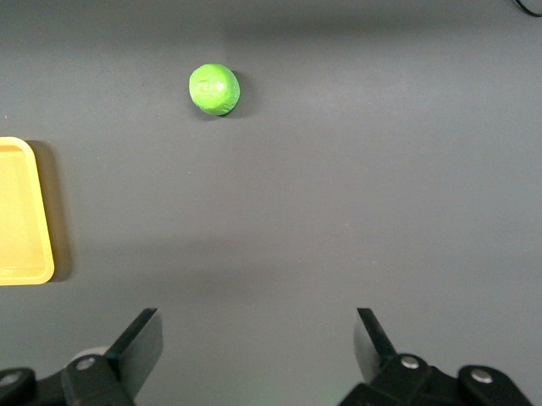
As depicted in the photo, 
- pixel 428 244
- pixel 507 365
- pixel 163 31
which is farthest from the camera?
pixel 507 365

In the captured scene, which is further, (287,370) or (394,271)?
(287,370)

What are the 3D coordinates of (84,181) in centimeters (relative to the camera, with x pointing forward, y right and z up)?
(58.4, -33.9, 4.1)

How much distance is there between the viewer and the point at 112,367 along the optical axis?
111 millimetres

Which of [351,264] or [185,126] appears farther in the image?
[351,264]

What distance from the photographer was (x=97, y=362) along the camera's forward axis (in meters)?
0.11

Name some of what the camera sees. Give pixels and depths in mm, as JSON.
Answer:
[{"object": "apple", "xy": [213, 89], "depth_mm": 476}]

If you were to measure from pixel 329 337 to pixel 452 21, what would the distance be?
0.59m

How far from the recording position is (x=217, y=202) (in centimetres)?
58.4

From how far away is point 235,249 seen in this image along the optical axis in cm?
60.0

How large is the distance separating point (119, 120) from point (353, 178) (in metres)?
0.41

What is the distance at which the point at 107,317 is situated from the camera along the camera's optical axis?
0.64 m

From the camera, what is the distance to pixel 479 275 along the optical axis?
23.41 inches

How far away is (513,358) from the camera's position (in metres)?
0.62

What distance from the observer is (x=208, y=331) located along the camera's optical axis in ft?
2.08

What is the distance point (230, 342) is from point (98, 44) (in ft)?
1.91

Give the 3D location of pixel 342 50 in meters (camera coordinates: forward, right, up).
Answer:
(0.527, 0.112, 0.250)

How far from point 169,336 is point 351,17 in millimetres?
658
